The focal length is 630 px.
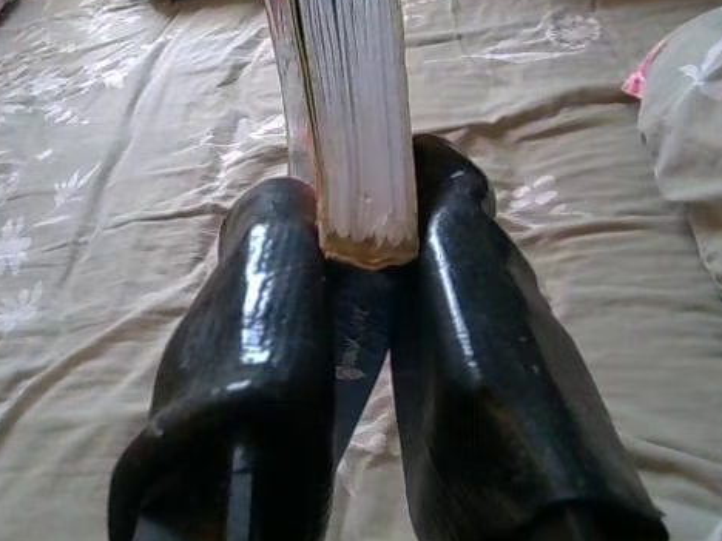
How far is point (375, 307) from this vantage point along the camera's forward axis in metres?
0.075

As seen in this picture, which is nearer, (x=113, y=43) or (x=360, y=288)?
(x=360, y=288)

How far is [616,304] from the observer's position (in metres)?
0.469

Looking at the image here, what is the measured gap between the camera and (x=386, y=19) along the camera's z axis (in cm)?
6.9

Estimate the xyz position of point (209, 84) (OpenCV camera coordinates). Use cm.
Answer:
(-19.6, -23.9, 77.9)

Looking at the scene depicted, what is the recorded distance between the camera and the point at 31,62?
0.911m

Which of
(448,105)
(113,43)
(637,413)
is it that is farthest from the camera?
(113,43)

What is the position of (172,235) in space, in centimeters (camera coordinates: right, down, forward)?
(-18.9, -3.5, 60.4)

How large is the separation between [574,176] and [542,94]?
0.408 feet

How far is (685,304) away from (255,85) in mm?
538

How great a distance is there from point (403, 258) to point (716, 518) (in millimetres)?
369

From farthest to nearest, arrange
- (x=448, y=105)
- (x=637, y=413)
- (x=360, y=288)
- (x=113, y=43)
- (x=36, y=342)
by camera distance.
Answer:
(x=113, y=43) > (x=448, y=105) > (x=36, y=342) > (x=637, y=413) > (x=360, y=288)

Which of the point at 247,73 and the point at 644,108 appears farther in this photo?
the point at 247,73

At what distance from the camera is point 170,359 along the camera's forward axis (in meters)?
0.072

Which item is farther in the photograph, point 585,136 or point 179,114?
point 179,114

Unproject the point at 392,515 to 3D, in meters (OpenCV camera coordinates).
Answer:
(0.019, 0.155, 0.389)

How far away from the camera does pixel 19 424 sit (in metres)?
0.481

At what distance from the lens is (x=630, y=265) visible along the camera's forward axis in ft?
1.606

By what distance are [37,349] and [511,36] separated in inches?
23.84

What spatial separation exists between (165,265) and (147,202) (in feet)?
0.345

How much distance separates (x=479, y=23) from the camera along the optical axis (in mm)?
750

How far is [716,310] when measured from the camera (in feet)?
1.469

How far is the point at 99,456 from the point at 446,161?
45.3cm
